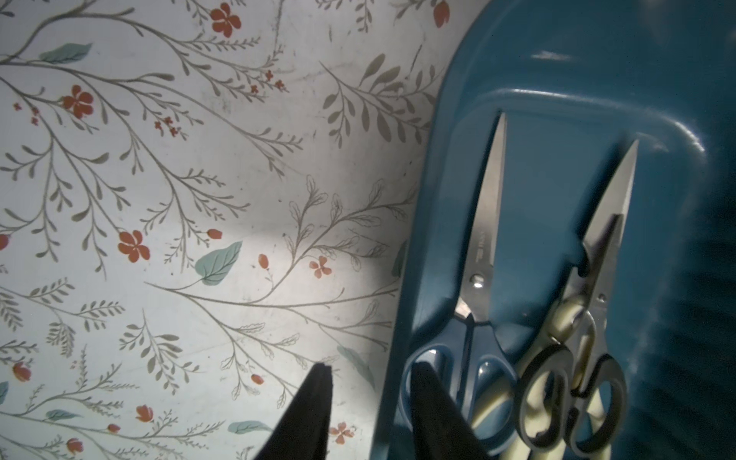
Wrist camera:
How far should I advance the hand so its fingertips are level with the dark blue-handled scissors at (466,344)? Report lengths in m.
0.034 metres.

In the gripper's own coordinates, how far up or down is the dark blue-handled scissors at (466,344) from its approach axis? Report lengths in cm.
Down: 2.5 centimetres.

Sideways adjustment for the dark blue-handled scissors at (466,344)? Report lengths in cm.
Right: 5.2 centimetres.

